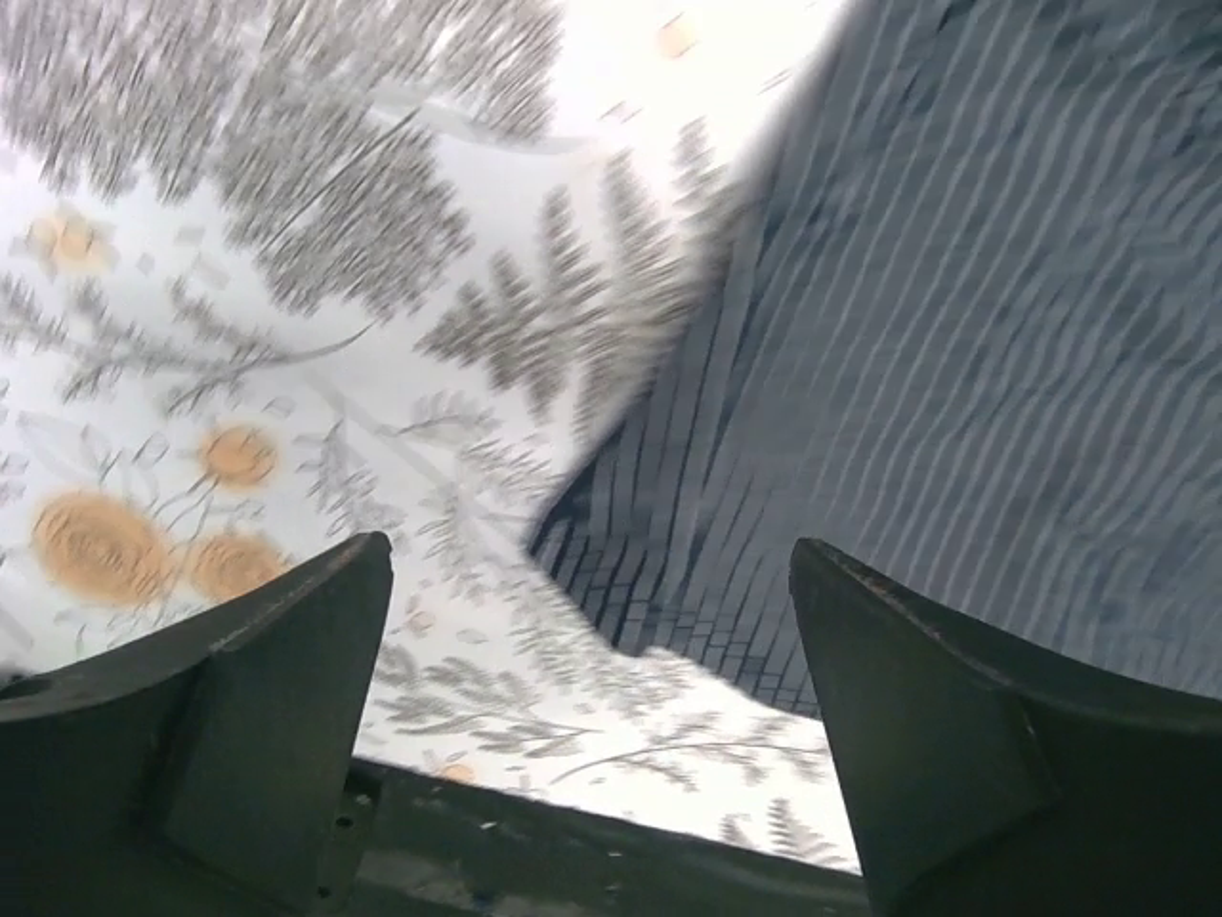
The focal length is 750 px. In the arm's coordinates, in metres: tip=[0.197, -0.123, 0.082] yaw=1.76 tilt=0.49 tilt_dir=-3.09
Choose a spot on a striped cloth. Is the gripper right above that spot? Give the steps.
Striped cloth: at (948, 373)
Spot straight below the gripper: (575, 436)
Offset right in the picture ≈ 0.104 m
Offset up in the picture ≈ 0.018 m
Picture right, in the arm's axes = (cos(yaw), sin(yaw)) = (cos(1.76), sin(1.76)) = (-0.188, 0.982)
Picture up, in the arm's axes = (-sin(yaw), cos(yaw)) = (-0.982, -0.188)
Move = offset right × picture right + offset up × picture up = 0.104 × (-0.188, 0.982) + 0.018 × (-0.982, -0.188) = (-0.037, 0.099) m
Target = tip + move = (0.197, -0.123) + (-0.037, 0.099) = (0.160, -0.024) m
Distance to move = √((-0.037)² + 0.099²) = 0.106 m
Lined up (within 0.02 m)? 0.106 ≥ 0.02, so no
